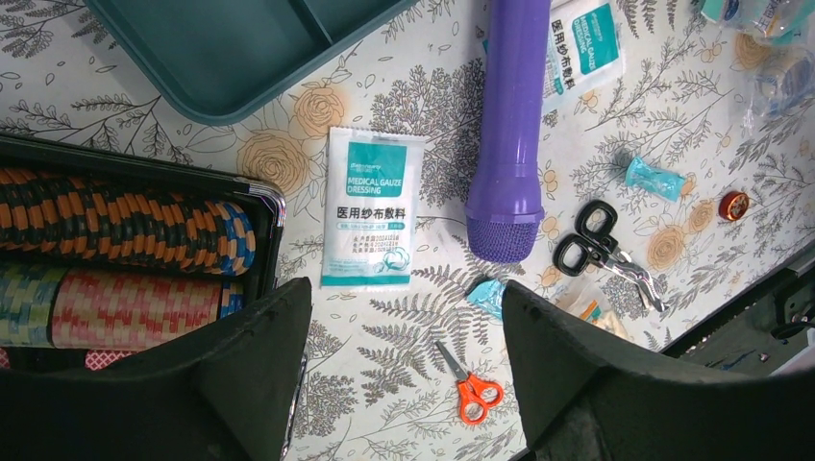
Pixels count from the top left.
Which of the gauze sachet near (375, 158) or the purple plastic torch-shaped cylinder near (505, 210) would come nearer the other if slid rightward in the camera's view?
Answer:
The gauze sachet.
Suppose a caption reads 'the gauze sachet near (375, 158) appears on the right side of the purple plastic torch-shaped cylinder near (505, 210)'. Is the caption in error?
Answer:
Yes.
